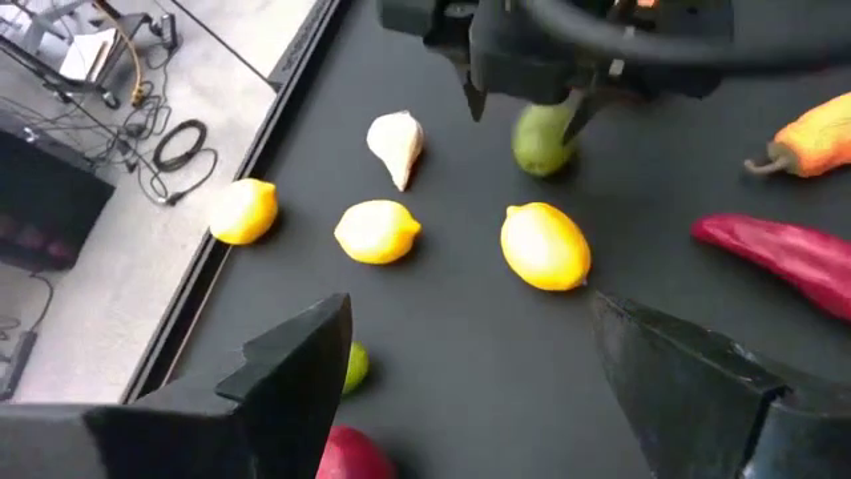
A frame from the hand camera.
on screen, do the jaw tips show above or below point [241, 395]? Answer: Above.
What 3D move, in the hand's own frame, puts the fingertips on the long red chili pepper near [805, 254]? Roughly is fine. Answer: Right by 20 cm, down by 3 cm and forward by 13 cm.
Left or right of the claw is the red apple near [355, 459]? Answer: Left.
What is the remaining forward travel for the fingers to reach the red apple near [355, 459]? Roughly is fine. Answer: 10 cm.
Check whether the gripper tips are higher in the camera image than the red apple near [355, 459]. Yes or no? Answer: Yes.
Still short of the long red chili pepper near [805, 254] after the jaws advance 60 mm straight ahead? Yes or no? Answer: Yes.
